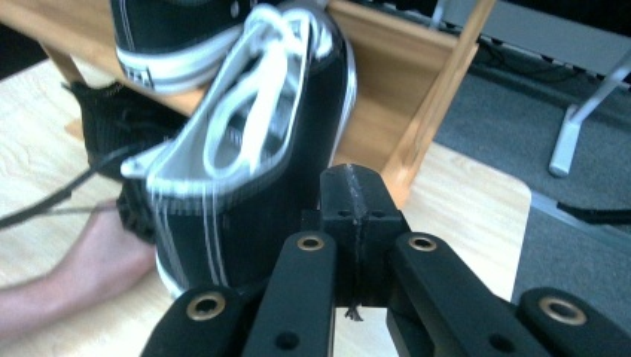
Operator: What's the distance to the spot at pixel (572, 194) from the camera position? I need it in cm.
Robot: ~123 cm
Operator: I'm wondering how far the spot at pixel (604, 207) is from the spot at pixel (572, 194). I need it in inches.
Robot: ~4 in
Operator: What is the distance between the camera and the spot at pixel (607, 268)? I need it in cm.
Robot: ~105 cm
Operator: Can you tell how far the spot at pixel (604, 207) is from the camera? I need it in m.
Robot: ~1.20 m
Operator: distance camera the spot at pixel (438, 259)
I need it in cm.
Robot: ~7 cm
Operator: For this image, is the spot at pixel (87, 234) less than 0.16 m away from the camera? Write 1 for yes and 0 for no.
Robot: 0
